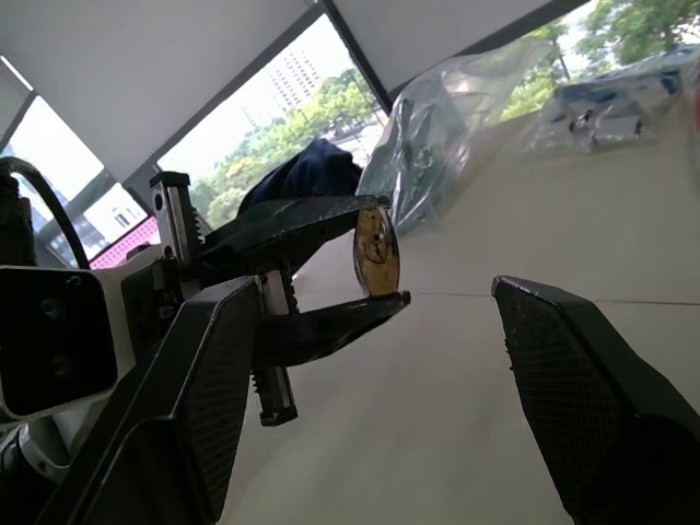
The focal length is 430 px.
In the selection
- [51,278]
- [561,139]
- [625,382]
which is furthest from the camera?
[561,139]

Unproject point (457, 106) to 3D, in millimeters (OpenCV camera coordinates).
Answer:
(135, -185, 510)

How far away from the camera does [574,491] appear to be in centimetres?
6.9

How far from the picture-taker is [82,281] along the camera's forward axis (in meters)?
0.137

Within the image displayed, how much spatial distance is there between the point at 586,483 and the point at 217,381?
0.197 feet

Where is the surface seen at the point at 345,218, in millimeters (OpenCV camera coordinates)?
(0, -14, 134)

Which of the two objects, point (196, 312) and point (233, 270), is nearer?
point (196, 312)

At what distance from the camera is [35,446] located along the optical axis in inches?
8.24

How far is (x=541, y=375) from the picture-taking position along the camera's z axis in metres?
0.079

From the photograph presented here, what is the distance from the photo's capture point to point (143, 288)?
0.480ft

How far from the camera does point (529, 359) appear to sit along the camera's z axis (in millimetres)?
84

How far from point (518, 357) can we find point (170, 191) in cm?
12.1

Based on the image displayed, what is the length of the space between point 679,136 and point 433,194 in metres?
0.229

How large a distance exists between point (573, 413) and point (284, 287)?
10.9 cm

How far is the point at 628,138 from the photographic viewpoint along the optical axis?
377 mm

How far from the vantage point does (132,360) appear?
0.481 ft

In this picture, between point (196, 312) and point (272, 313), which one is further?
point (272, 313)

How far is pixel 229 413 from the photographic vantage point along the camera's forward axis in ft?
0.243

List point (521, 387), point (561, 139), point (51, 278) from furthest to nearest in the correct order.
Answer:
point (561, 139), point (51, 278), point (521, 387)

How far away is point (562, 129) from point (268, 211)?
402 millimetres

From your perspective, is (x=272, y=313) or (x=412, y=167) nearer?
(x=272, y=313)

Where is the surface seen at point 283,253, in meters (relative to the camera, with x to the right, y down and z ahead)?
(-0.020, -0.003, 0.148)
